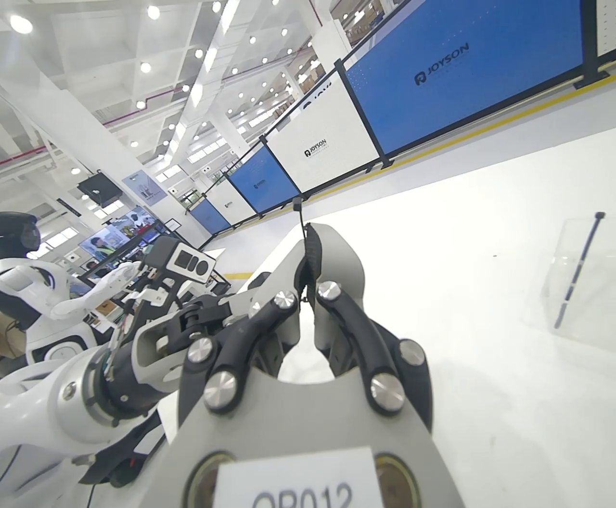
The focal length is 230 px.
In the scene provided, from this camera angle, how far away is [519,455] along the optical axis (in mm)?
136

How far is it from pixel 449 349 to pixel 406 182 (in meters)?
1.852

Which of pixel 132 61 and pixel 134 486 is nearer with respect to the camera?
pixel 134 486

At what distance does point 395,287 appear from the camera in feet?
0.976

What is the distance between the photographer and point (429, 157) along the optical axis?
1882 millimetres

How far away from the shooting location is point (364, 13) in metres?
5.773

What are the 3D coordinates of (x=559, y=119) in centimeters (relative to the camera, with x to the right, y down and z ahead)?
(147.1, -72.9, 127.8)

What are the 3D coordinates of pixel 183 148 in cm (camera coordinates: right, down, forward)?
(-361.0, -267.7, 609.9)

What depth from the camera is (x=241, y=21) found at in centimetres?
483.0

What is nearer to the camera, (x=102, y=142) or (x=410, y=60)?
(x=410, y=60)

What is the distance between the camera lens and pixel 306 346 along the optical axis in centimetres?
30.8

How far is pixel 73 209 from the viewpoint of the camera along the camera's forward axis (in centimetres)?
507.8

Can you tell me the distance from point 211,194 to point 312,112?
106.44 inches

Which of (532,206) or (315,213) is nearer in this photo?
(532,206)

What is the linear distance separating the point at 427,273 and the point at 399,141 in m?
2.290

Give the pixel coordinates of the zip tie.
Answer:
(298, 206)

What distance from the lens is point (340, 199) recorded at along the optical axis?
2.405 m

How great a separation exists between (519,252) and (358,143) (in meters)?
2.414
